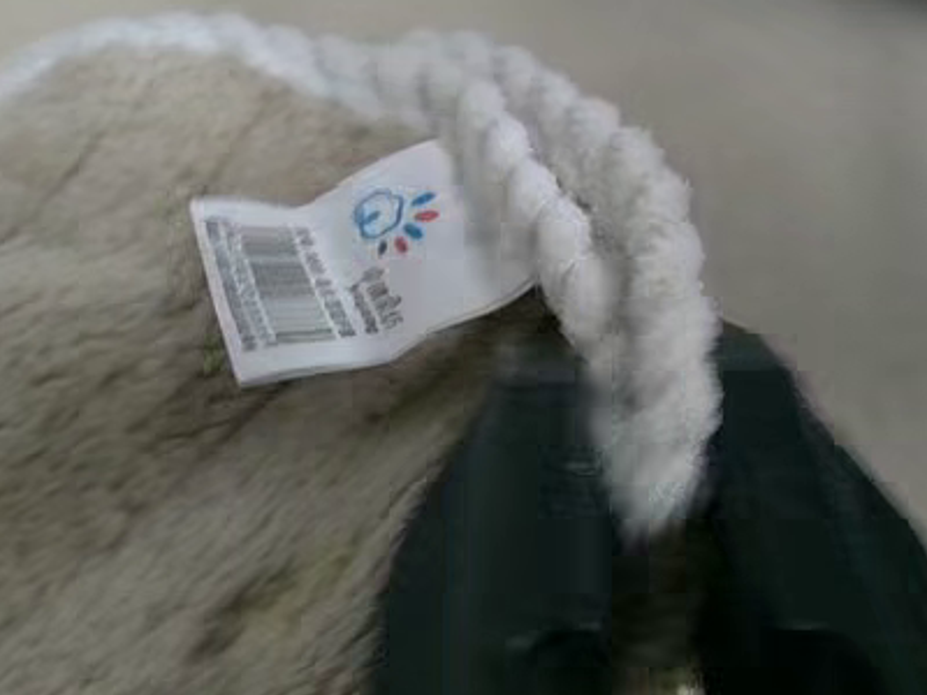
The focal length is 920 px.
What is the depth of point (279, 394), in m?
0.097
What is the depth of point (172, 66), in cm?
12.4
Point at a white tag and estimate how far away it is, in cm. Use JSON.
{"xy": [323, 283], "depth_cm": 10.1}
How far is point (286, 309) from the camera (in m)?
0.098
